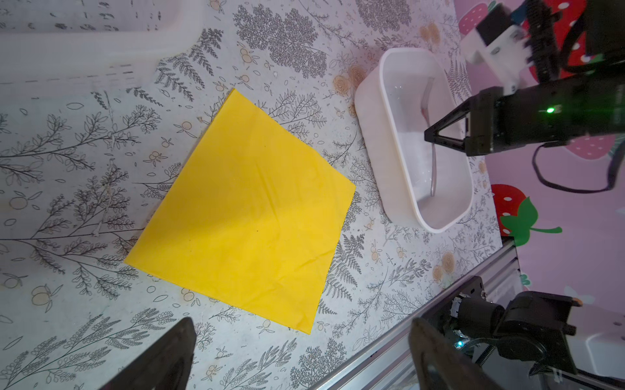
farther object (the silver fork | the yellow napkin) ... The silver fork
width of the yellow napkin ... 20 cm
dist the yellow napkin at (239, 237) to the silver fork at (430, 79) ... 38 cm
